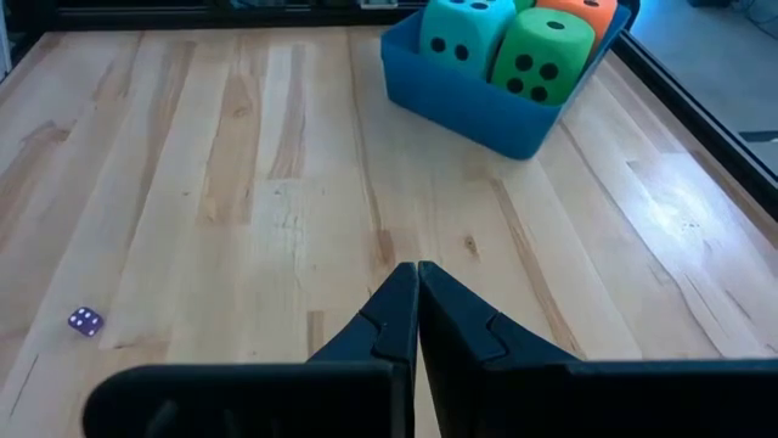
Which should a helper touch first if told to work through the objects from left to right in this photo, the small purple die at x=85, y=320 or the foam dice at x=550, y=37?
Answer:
The small purple die.
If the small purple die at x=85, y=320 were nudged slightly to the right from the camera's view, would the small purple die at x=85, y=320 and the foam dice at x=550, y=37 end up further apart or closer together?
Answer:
Closer together.
